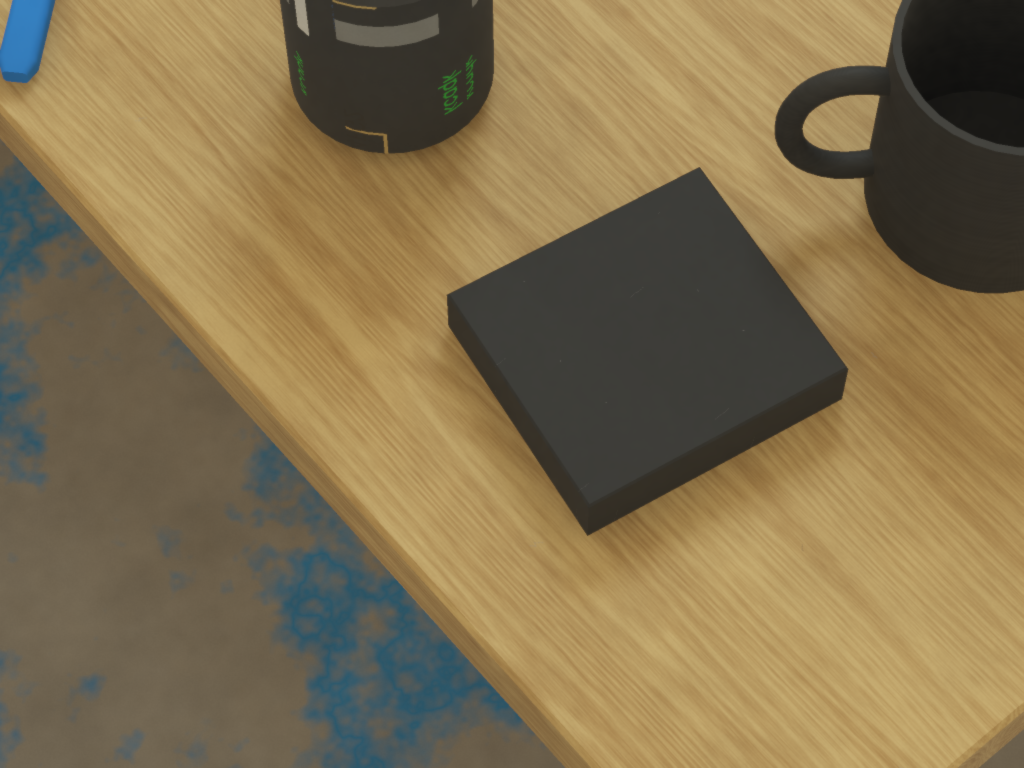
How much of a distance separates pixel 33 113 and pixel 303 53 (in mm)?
116

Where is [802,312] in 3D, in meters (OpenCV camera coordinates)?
(0.101, -0.025, 0.953)

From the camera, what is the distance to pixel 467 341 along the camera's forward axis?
37.90 inches

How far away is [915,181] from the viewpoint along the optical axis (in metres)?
0.947

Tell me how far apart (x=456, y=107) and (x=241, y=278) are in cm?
9.9

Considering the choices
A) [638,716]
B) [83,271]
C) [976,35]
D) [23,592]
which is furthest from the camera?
[83,271]

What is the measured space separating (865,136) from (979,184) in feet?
0.321

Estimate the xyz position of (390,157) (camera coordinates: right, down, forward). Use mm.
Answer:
(-45, -83, 1012)

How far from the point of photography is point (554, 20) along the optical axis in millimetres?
1041

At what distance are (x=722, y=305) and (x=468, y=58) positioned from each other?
0.127 m

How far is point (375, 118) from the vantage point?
3.237 feet

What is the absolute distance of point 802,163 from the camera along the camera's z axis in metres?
0.973

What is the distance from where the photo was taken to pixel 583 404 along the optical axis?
0.937 meters

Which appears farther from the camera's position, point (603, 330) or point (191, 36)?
point (191, 36)

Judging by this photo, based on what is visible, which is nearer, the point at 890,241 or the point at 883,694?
the point at 883,694

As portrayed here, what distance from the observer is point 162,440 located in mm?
1665

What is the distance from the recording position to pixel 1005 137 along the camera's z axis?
3.315 ft
